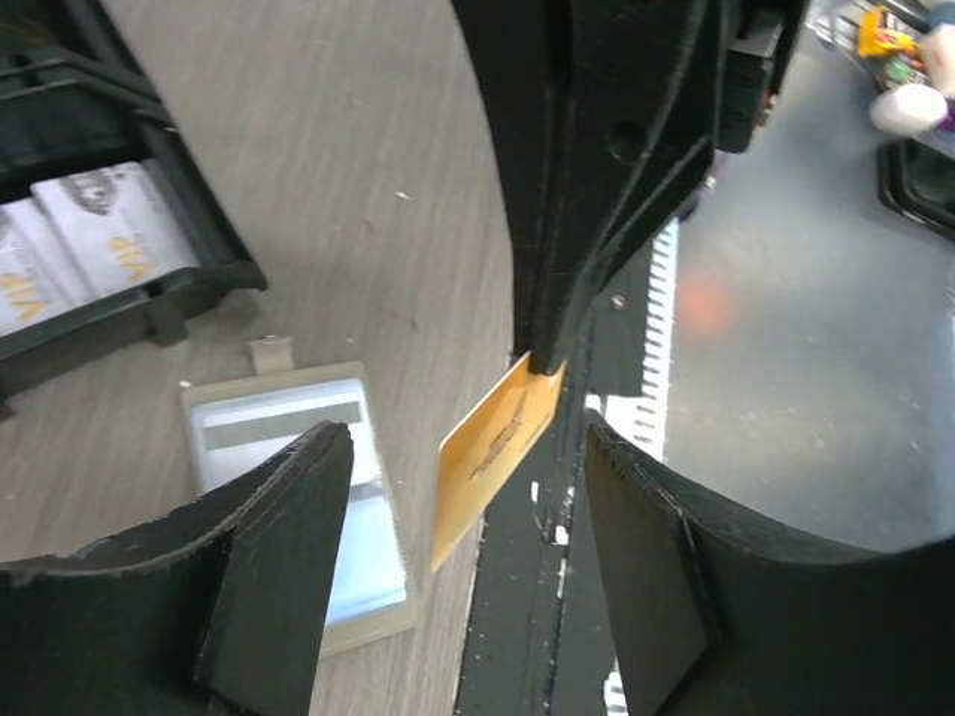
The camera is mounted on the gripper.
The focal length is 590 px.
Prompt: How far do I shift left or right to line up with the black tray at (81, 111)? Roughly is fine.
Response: It's 8 inches left.

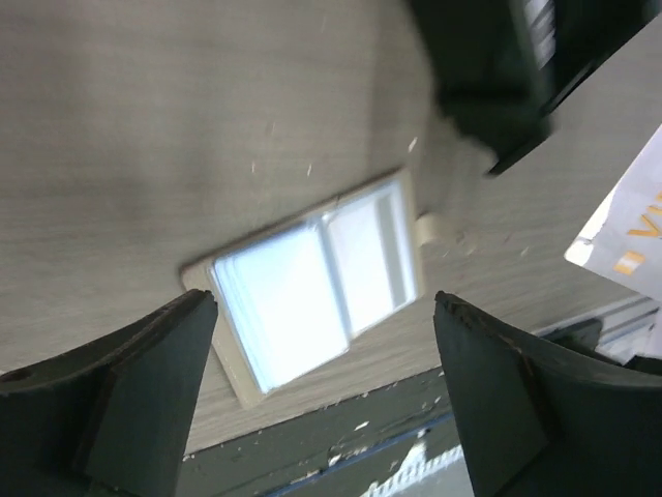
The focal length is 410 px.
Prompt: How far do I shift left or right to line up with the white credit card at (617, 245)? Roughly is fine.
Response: It's 5 inches right.

